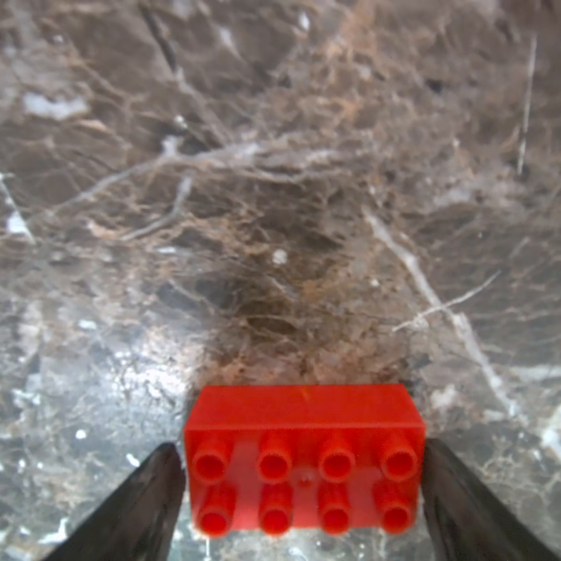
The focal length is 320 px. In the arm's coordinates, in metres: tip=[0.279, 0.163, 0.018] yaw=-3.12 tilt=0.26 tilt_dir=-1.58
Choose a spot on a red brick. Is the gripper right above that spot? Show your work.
Red brick: at (304, 462)
Going straight down, the gripper lands at: (302, 458)
Offset right in the image ≈ 0.000 m
Offset up in the image ≈ 0.008 m
Image right, in the arm's axes = (cos(yaw), sin(yaw)) = (cos(-3.12), sin(-3.12)) = (-1.000, -0.022)
Image up, in the arm's axes = (-sin(yaw), cos(yaw)) = (0.022, -1.000)
Move = offset right × image right + offset up × image up = 0.000 × (-1.000, -0.022) + 0.008 × (0.022, -1.000) = (0.000, -0.008) m
Target = tip + move = (0.279, 0.163) + (0.000, -0.008) = (0.279, 0.155) m
Distance to move = √(0.000² + (-0.008)²) = 0.008 m
Lined up (within 0.02 m)? 0.008 < 0.02, so yes
